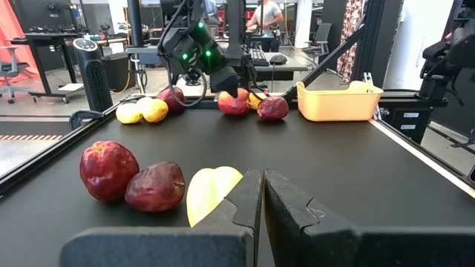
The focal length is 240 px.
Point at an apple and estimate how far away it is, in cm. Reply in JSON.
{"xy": [107, 165], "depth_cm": 32.1}
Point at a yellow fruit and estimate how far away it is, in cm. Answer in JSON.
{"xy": [213, 182], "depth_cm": 27.5}
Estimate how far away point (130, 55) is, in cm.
105.3
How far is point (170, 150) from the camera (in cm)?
49.5
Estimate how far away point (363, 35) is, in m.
0.678
